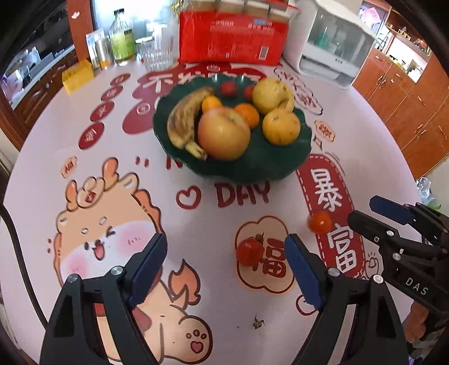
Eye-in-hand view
Q1. Standing equally far from each, which of the dark red tomato at pixel 250,250 or the yellow fruit at pixel 281,126 would call for the longer focal length to fill the shot?
A1. The dark red tomato.

Q2. If the camera image is displayed rotated a half-turn, which side, left or right, would the dark red tomato at pixel 250,250 be on relative to the banana at pixel 181,118?
A2. Left.

Q3. If a scanner bar swept this photo starting at its right side, which would it pass over later, the yellow fruit at pixel 281,126 or the banana at pixel 181,118?
A3. The banana.

